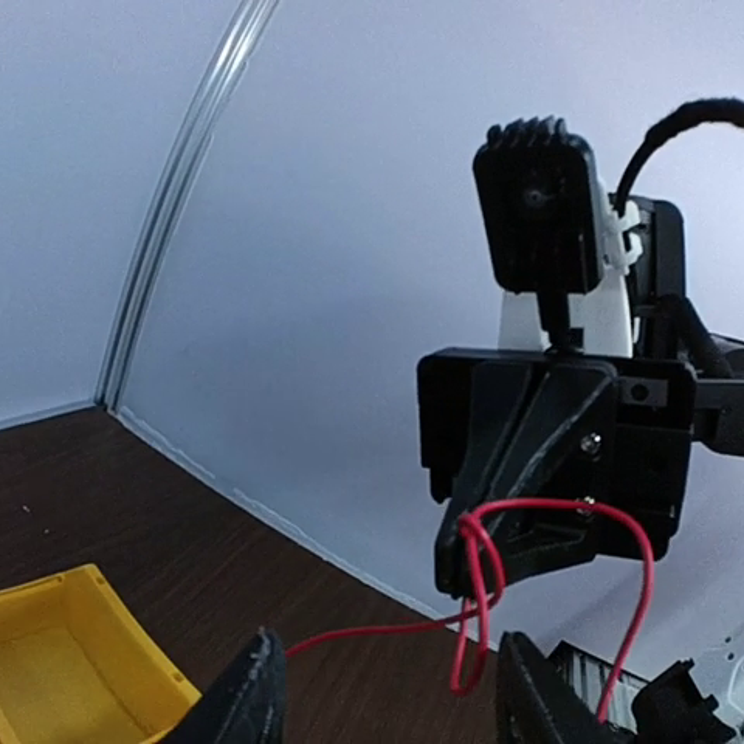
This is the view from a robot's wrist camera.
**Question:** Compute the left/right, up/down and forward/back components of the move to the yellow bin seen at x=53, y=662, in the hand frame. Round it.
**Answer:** 9 inches to the left, 8 inches down and 5 inches forward

